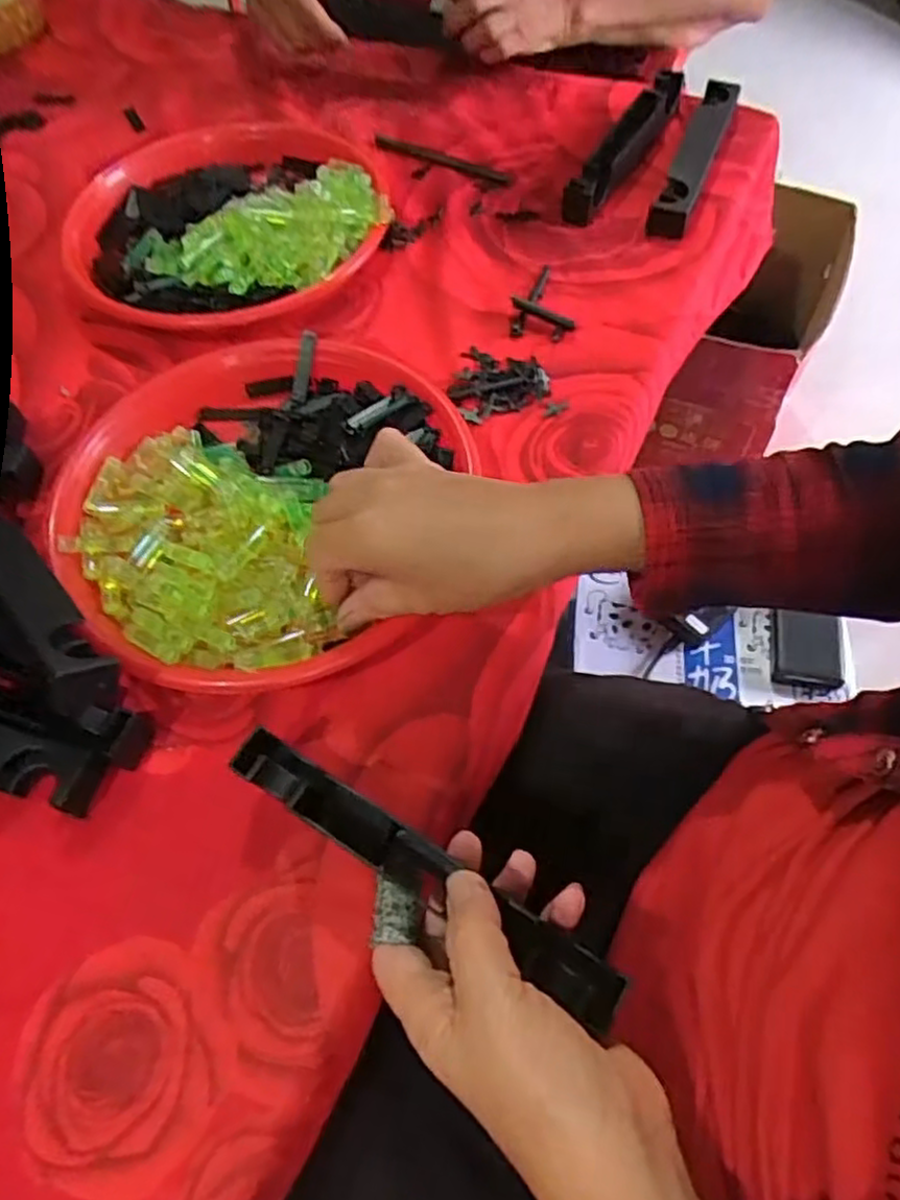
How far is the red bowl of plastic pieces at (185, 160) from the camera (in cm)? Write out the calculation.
Edges: (64, 268), (387, 186)
True span ≈ 26.2 cm
Span in pixels = √((387 - 64)² + (268 - 186)²) = 333 px
Focal length ≈ 750 px
Distance = focal length × true span / span in pixels = 750 × 26.2 / 333 = 59.0 cm
